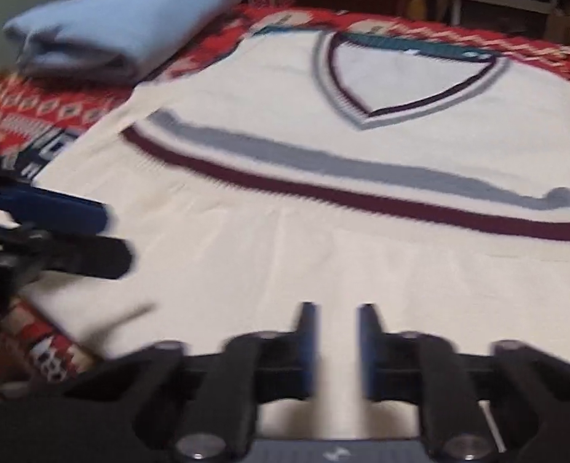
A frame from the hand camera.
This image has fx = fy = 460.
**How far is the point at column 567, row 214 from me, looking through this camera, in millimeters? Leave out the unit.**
227

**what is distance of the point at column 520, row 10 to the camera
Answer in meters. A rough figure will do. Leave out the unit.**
1.54

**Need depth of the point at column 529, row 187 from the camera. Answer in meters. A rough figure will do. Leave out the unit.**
0.25

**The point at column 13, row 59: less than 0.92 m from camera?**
no

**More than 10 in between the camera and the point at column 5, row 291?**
no

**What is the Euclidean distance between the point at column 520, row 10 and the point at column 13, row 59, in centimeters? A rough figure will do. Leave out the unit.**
200

